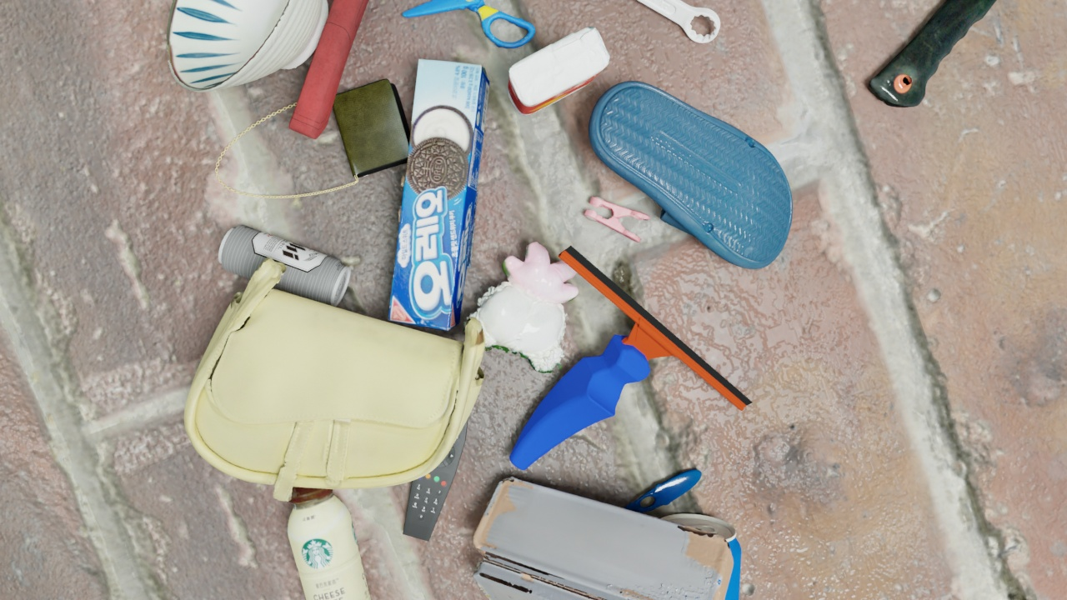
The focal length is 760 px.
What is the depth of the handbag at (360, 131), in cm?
68.2
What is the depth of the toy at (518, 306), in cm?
67.7
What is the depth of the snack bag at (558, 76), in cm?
62.9
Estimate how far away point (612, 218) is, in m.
0.674
